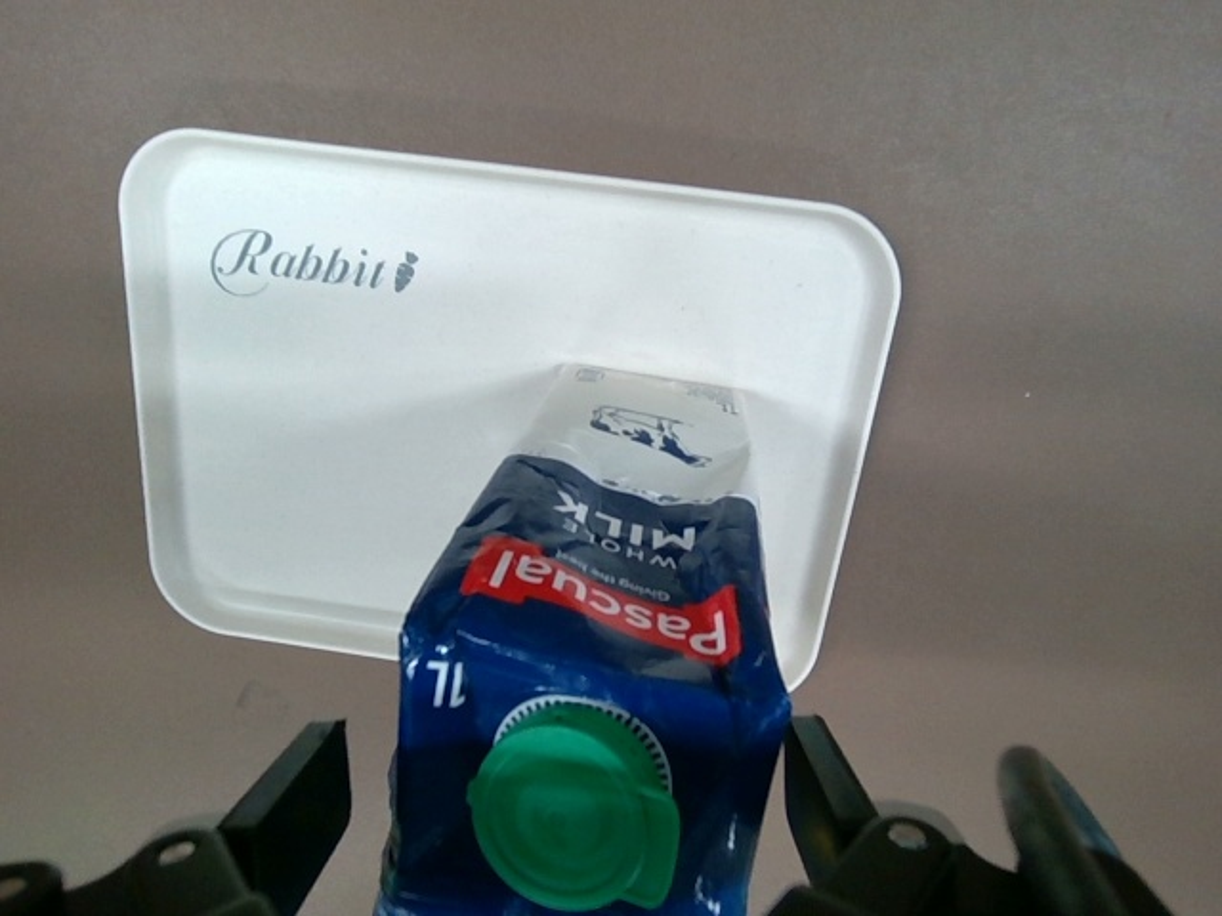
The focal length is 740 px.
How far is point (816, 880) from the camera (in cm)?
12.0
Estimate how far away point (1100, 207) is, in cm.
27.4
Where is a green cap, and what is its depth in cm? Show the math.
Location: (575, 815)
Edges: (473, 812), (673, 801)
Apparent size = √((673 − 473)² + (812 − 801)²) = 200 px
True size ≈ 3.2 cm
Distance = focal length × true size / apparent size = 740 × 3.2 / 200 = 11.8 cm
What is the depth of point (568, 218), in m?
0.285
